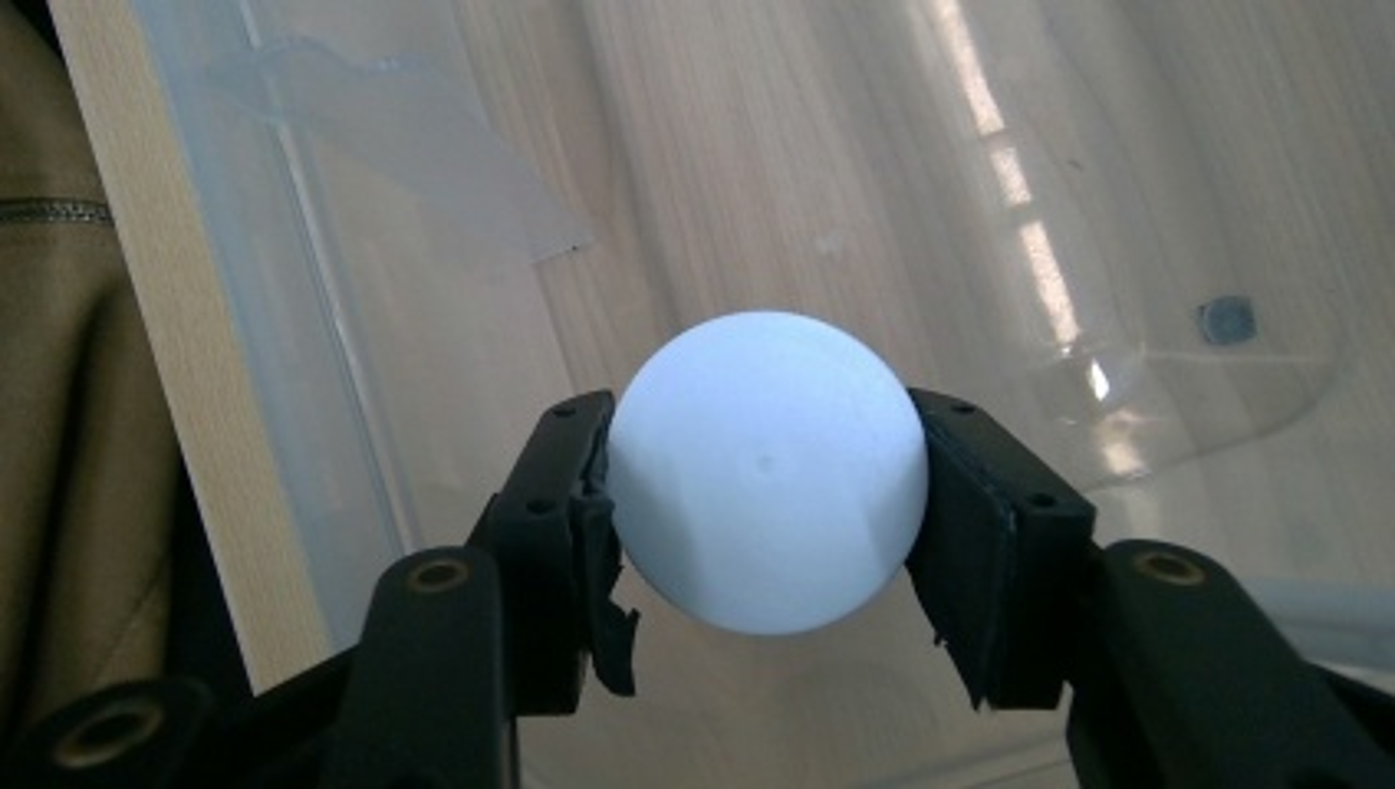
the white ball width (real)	36 mm
